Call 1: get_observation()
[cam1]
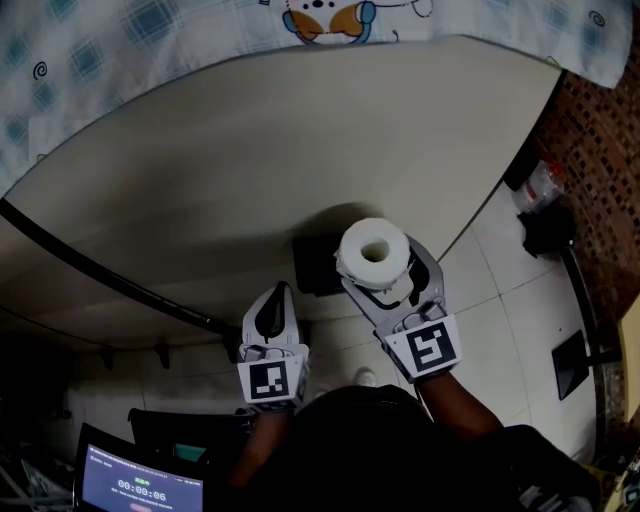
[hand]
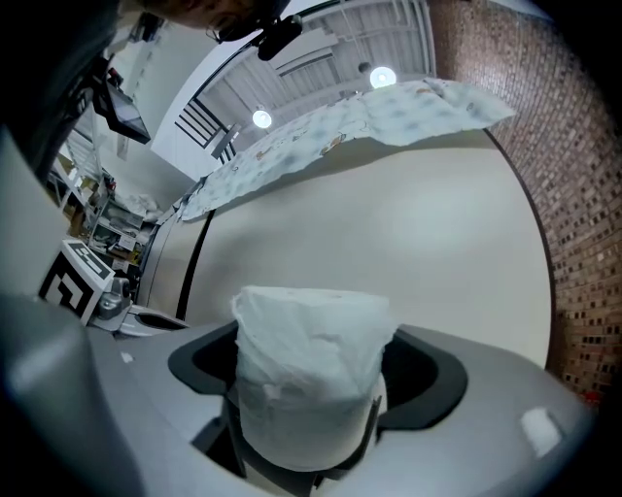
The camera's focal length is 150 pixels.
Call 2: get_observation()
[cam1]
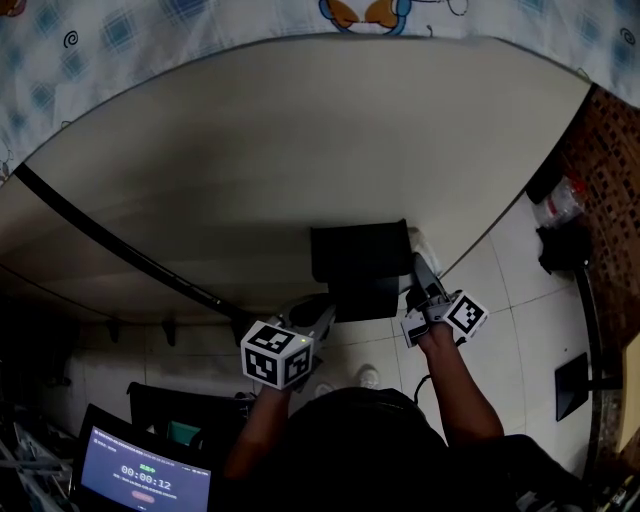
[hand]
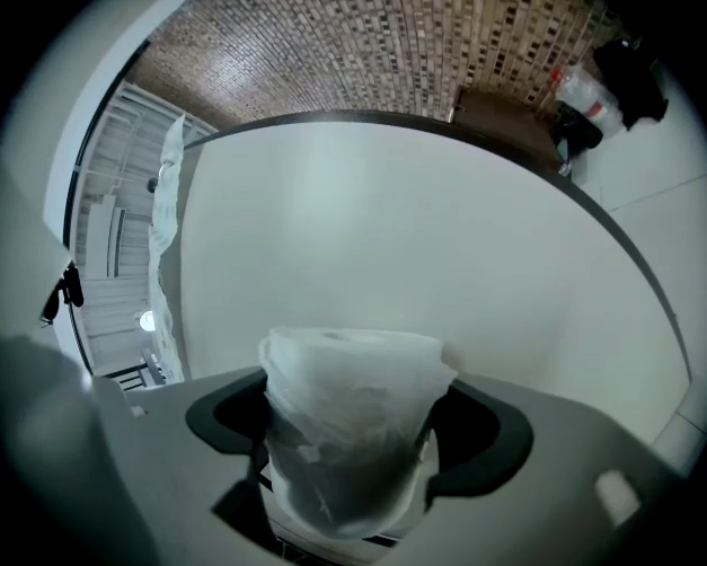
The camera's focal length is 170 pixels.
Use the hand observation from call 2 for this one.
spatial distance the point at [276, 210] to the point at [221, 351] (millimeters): 252
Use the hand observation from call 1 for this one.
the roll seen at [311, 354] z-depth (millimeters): 76
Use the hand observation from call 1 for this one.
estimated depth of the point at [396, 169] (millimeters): 204
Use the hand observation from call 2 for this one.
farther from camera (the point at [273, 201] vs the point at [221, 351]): point at [221, 351]
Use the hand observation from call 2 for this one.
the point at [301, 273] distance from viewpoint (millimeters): 153
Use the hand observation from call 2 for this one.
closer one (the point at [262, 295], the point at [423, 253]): point at [423, 253]
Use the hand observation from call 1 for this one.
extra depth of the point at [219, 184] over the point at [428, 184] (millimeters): 437
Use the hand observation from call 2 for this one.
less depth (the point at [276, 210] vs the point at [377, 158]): point at [377, 158]
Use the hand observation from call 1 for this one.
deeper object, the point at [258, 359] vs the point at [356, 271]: point at [356, 271]
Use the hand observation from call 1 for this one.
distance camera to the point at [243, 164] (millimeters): 557
